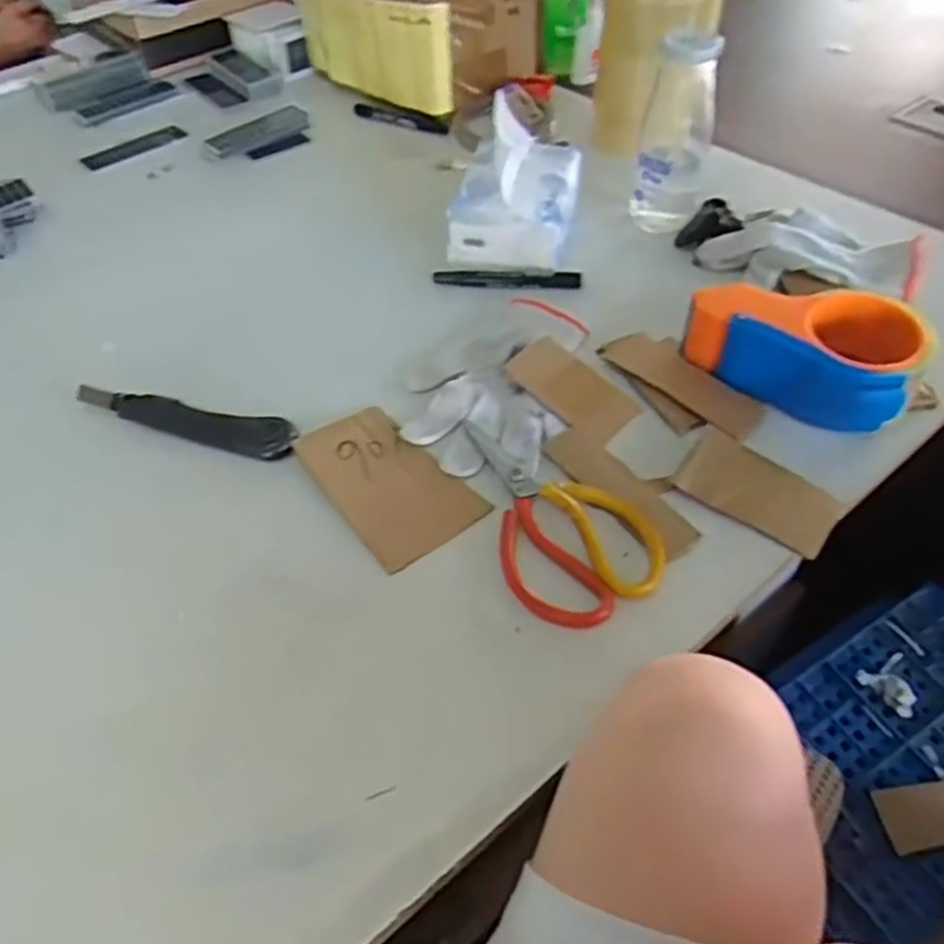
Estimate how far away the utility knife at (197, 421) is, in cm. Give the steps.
Edge pixels: (77, 399), (295, 439)
Real size parallel to the image plane ≈ 16.7 cm
Size in pixels = sqrt((295 - 77)^2 + (439 - 399)^2) = 222 px
Focal length ≈ 800 px
Depth = focal length * real size / size in pixels = 800 * 16.7 / 222 = 60.2 cm
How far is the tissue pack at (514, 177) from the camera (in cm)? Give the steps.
Edge pixels: (524, 90), (460, 267)
Real size parallel to the image plane ≈ 16.9 cm
Size in pixels = sqrt((524 - 460)^2 + (267 - 90)^2) = 188 px
Depth = focal length * real size / size in pixels = 800 * 16.9 / 188 = 71.9 cm
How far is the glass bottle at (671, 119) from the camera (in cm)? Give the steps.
Edge pixels: (696, 31), (655, 234)
Real size parallel to the image plane ≈ 18.3 cm
Size in pixels = sqrt((696 - 655)^2 + (234 - 31)^2) = 207 px
Depth = focal length * real size / size in pixels = 800 * 18.3 / 207 = 70.7 cm
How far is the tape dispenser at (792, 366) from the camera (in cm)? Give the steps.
Edge pixels: (686, 320), (922, 368)
Real size parallel to the image plane ≈ 17.4 cm
Size in pixels = sqrt((922 - 686)^2 + (368 - 320)^2) = 241 px
Depth = focal length * real size / size in pixels = 800 * 17.4 / 241 = 57.8 cm
